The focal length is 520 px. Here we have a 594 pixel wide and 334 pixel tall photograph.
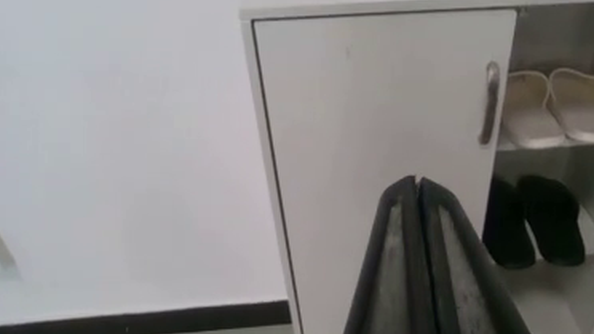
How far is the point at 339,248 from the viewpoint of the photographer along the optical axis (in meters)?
0.640

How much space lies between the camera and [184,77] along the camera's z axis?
2.734 feet

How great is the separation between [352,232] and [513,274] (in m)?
0.550

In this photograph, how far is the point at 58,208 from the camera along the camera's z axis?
3.185ft

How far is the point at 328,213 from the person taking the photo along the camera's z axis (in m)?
0.607

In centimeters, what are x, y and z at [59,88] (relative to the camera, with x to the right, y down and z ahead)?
(-34.6, -11.2, 85.0)

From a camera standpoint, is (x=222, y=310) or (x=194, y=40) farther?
(x=222, y=310)

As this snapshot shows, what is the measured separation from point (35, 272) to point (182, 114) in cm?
46.3

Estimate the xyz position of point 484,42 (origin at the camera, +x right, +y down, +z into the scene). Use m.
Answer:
(0.180, -0.120, 0.495)

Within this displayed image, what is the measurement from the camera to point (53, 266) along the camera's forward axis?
104.9 centimetres

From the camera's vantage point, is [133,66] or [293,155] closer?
[293,155]

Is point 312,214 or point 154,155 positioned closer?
point 312,214

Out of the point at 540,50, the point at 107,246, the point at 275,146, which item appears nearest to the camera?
the point at 275,146

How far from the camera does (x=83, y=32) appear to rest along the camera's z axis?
80.2cm

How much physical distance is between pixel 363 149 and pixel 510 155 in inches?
18.11

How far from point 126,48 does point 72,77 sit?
96 millimetres

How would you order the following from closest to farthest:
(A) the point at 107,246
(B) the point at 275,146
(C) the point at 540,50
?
(B) the point at 275,146, (C) the point at 540,50, (A) the point at 107,246

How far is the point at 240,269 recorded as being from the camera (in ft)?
3.461

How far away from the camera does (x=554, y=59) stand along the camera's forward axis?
0.808 metres

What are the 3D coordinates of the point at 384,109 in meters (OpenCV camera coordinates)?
(0.089, -0.058, 0.533)

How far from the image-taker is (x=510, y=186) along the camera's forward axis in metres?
0.889

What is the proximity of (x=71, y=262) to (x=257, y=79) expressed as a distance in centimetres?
71.1

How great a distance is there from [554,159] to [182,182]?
2.171 ft
